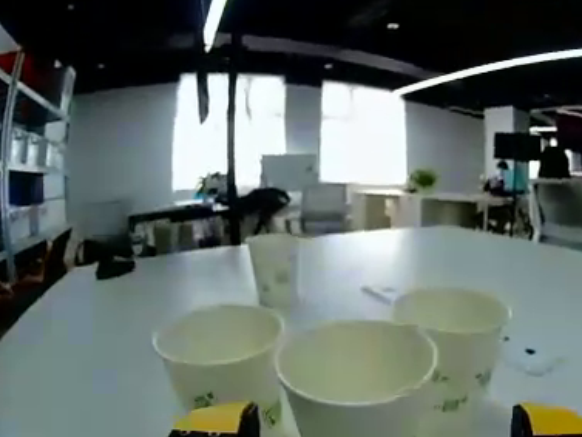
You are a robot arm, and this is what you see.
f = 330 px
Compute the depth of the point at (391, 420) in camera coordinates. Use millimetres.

About 98 mm.

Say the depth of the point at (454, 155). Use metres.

Maybe 5.983 m.

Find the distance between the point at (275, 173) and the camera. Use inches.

196.5 in, roughly.

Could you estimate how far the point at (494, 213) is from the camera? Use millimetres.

That's 3659 mm.

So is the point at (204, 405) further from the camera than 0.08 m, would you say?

Yes.

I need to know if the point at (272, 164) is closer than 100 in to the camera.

No.

